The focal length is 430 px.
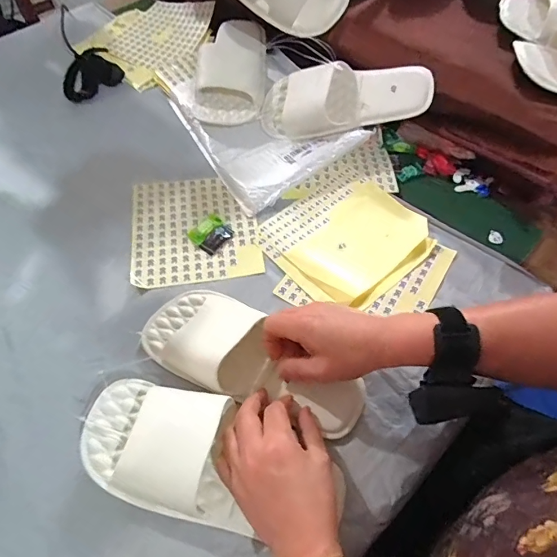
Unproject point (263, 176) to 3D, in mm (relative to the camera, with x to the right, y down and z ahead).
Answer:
(-20, -136, 573)

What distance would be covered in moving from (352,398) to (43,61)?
73.6 cm

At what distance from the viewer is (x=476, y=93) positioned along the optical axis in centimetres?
55.6

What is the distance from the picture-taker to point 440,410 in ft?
1.219

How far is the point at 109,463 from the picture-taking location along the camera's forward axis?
375 mm

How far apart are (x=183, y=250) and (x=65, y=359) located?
0.179 meters

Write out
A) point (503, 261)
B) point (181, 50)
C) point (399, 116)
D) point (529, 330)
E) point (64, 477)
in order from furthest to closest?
point (181, 50)
point (399, 116)
point (503, 261)
point (64, 477)
point (529, 330)

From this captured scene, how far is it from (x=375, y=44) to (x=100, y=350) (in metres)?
0.554

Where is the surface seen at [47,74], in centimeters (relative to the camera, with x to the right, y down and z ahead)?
(-38.1, -33.6, 70.7)

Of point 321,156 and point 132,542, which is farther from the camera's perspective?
point 321,156

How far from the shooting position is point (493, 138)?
53.8 cm

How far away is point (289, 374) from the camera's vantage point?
41.0 cm

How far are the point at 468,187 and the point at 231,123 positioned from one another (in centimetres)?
34.1

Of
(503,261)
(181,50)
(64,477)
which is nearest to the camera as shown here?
(64,477)

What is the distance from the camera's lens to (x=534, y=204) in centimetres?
57.4

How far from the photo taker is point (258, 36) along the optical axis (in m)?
0.691

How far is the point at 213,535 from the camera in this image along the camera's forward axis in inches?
14.48

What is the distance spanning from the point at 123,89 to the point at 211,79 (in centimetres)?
17.0

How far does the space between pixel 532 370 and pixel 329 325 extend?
6.87 inches

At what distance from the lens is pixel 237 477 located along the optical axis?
349mm

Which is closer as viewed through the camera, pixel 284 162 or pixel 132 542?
pixel 132 542

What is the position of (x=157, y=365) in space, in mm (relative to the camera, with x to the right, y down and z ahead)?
(-126, 90, 446)

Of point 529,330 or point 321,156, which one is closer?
point 529,330
